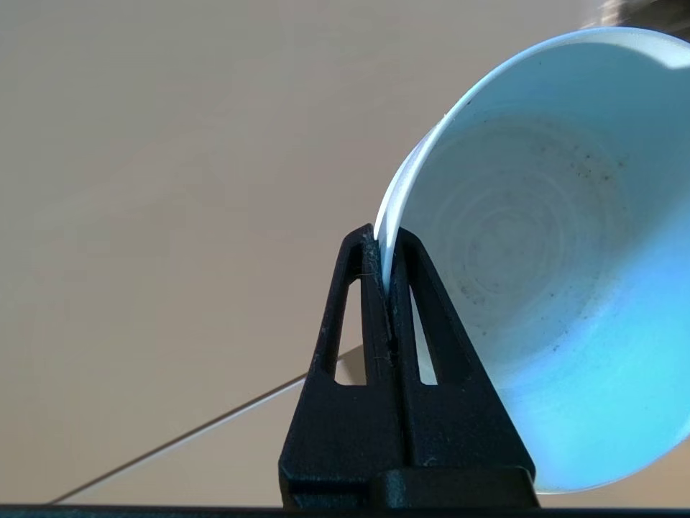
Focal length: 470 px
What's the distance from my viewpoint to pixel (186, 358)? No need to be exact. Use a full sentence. The distance between the lens and pixel (186, 358) is 27 cm.
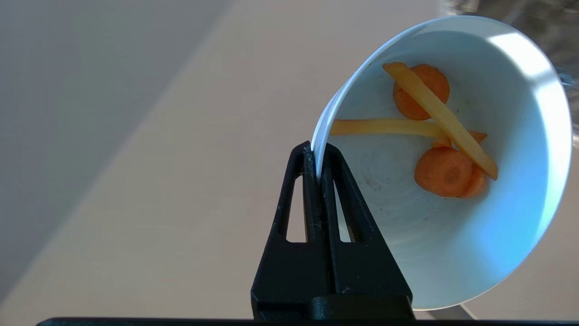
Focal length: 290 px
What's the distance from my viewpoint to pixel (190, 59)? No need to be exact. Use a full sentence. The distance between the lens and pixel (190, 59) is 23 cm.
